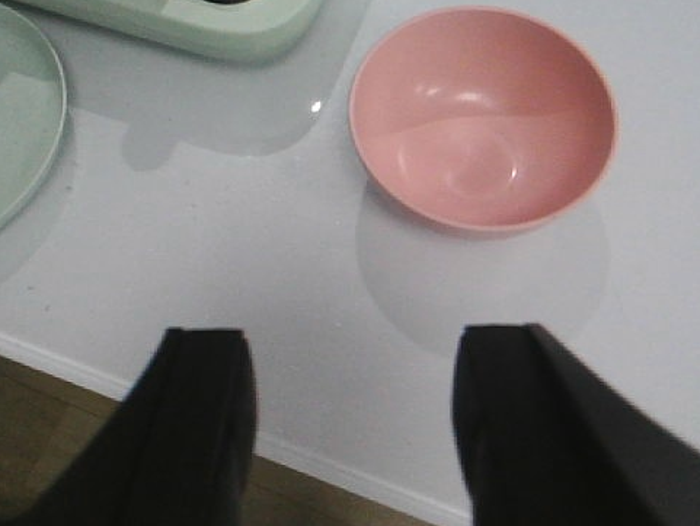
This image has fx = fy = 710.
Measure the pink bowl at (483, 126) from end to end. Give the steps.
Physical span ~ 13.1 cm
Edge pixels: (351, 119), (616, 119)
Span in pixels = 616 - 351 = 265 px
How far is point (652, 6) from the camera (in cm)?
46.7
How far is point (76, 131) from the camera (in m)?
0.421
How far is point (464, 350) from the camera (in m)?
0.108
